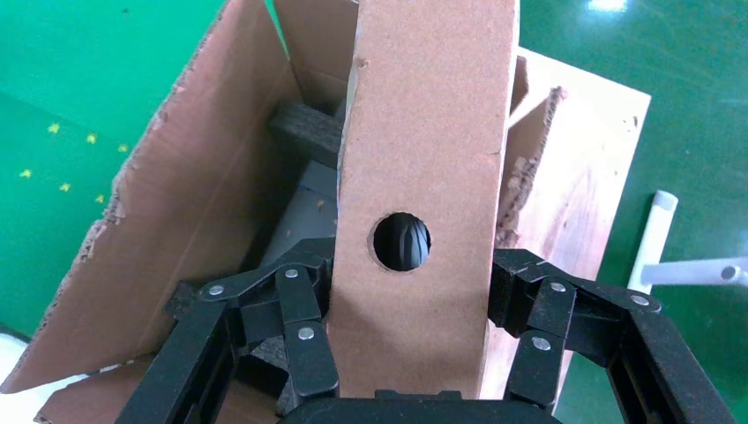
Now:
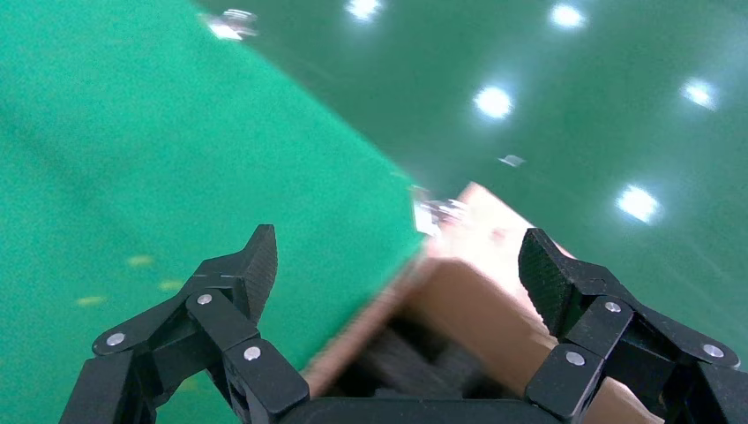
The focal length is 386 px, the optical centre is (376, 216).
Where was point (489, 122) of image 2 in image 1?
out of view
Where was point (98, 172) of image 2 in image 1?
out of view
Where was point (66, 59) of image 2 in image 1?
out of view
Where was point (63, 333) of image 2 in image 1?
[0, 203]
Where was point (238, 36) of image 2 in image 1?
out of view
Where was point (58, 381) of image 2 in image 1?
[16, 239]
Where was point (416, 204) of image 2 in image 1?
out of view
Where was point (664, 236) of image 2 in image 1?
out of view
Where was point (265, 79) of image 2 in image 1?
out of view
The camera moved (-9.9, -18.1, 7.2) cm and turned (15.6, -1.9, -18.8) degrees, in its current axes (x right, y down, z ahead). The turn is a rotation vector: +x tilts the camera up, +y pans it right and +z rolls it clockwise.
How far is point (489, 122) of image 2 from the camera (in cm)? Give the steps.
Match in image 1: out of view, so can't triangulate
Depth by eye ≈ 61.1 cm
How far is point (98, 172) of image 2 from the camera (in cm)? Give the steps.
Match in image 1: out of view, so can't triangulate
Depth by eye ≈ 55.2 cm
